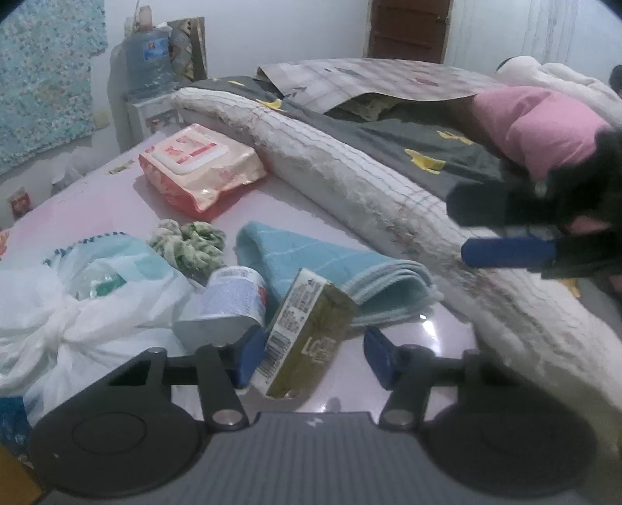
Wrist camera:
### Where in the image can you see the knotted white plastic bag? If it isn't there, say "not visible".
(78, 302)

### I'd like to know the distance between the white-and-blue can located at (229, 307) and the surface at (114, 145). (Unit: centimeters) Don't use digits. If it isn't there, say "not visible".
one hundred seventy-six centimetres

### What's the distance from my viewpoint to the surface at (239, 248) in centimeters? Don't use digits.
twenty-seven centimetres

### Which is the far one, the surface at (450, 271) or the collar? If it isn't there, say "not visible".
not visible

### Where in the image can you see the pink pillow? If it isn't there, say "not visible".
(544, 124)

